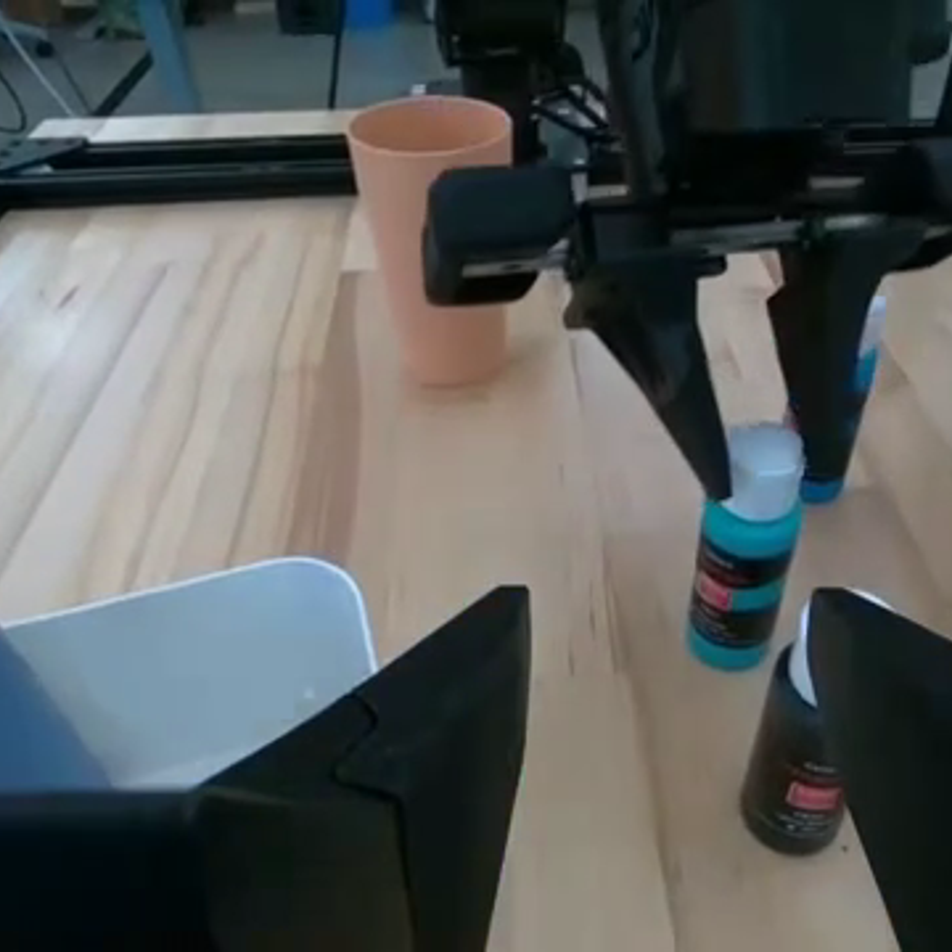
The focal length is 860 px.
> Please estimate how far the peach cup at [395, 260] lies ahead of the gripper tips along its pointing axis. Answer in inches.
12.9 inches ahead.
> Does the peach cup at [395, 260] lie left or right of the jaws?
Easy: left.
